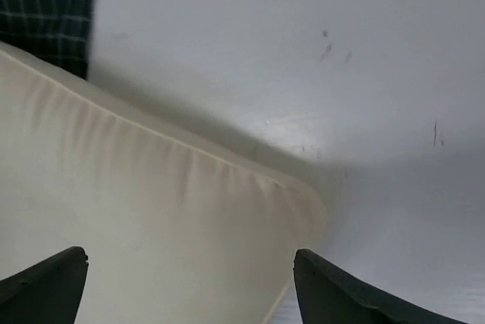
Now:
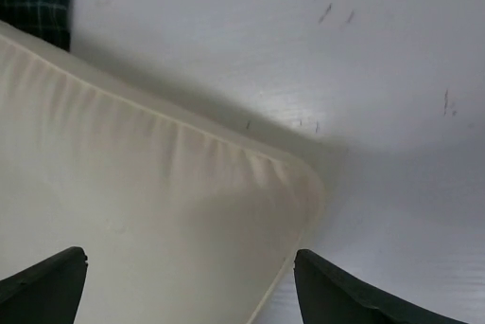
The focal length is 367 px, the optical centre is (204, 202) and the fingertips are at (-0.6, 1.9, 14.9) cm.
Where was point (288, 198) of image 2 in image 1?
[293, 218]
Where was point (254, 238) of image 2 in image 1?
[261, 255]
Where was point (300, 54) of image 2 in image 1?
[302, 87]
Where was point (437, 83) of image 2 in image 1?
[427, 115]
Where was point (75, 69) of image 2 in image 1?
[95, 98]
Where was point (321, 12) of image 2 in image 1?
[322, 51]
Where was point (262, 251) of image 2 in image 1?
[267, 267]
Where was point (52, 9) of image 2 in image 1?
[72, 41]
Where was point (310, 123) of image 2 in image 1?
[312, 150]
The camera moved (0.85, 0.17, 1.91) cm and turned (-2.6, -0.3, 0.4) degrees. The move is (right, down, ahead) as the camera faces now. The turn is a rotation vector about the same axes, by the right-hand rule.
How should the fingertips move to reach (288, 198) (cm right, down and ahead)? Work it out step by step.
In image 1: (293, 218)
Lens distortion: small
Without the rotation = (293, 218) rotated by (2.6, 0.3, -0.4) degrees = (295, 201)
Parallax in x = 295 - 288 = 7 px, too small to triangulate
Depth ≈ 21.8 cm
Right of the camera = (x - centre x) × depth / focal length = (288 - 204) × 21.8 / 367 = 5.0 cm
Down from the camera = (y - centre y) × depth / focal length = (198 - 202) × 21.8 / 367 = -0.2 cm
Offset = (right, down, depth) - fingertips = (5.0, -0.2, 21.8) - (-0.6, 1.9, 14.9) = (5.6, -2.1, 6.9) cm
Between the fingers? no
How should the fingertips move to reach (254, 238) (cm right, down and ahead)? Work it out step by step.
In image 1: (261, 255)
Lens distortion: small
Without the rotation = (261, 255) rotated by (2.6, 0.3, -0.4) degrees = (263, 238)
Parallax in x = 263 - 254 = 9 px, too small to triangulate
Depth ≈ 23.0 cm
Right of the camera = (x - centre x) × depth / focal length = (254 - 204) × 23.0 / 367 = 3.1 cm
Down from the camera = (y - centre y) × depth / focal length = (238 - 202) × 23.0 / 367 = 2.3 cm
Offset = (right, down, depth) - fingertips = (3.1, 2.3, 23.0) - (-0.6, 1.9, 14.9) = (3.7, 0.4, 8.1) cm
Between the fingers? no
